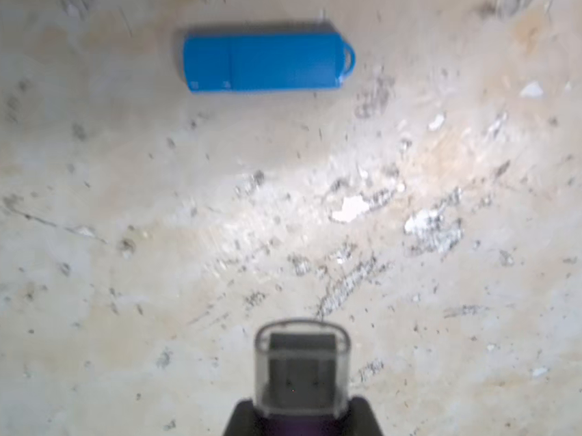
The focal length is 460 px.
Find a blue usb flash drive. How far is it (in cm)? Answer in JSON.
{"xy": [245, 62], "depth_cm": 14.4}
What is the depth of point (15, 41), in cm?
14.5
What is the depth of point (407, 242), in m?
0.178
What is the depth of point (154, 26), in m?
0.146
